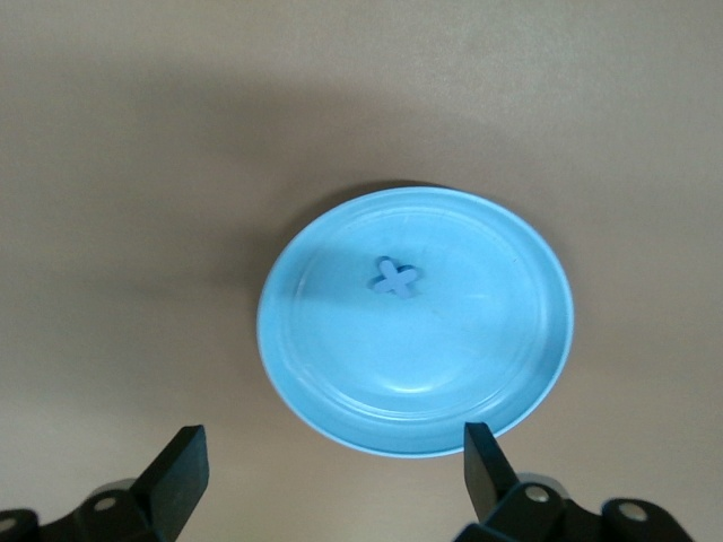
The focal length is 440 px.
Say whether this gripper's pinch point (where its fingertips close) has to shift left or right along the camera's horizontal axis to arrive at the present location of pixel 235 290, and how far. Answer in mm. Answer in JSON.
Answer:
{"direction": "left", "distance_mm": 76}

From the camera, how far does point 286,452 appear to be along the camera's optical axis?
34.9 centimetres

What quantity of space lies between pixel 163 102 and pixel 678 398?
15.72 inches

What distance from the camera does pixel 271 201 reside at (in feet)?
0.883

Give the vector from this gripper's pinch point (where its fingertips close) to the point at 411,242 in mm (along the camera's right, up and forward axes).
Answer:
(40, 79, 108)

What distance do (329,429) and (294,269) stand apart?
0.406 feet

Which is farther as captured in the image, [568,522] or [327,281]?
[327,281]

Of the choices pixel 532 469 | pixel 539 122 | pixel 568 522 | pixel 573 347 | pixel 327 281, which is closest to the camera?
pixel 568 522

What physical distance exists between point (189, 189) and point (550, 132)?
8.54 inches

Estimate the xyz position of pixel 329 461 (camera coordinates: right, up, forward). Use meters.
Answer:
(-0.028, -0.152, 0.351)

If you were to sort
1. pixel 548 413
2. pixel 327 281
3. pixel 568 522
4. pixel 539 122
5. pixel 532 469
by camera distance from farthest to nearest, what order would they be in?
pixel 532 469 → pixel 548 413 → pixel 327 281 → pixel 539 122 → pixel 568 522

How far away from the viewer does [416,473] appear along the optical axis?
0.354 m

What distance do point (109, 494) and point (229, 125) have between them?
0.667 ft

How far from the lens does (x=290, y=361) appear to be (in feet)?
0.983

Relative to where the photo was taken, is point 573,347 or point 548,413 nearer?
point 573,347

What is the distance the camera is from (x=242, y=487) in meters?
0.366

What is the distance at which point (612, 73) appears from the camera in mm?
236

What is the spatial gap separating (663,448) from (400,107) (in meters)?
0.325

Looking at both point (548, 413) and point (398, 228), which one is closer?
point (398, 228)

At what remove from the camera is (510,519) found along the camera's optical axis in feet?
0.310

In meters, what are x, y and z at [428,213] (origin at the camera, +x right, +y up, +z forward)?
(0.038, 0.035, 0.260)

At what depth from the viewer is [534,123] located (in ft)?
0.811

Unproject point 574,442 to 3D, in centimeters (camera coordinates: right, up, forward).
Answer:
(16.3, -13.1, 33.6)

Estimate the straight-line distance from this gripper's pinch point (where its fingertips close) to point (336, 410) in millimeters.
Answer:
158

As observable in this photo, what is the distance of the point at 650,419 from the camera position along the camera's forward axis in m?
0.325

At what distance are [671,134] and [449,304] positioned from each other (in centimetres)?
16.1

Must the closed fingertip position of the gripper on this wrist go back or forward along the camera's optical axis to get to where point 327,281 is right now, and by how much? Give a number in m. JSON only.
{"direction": "forward", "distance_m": 0.119}
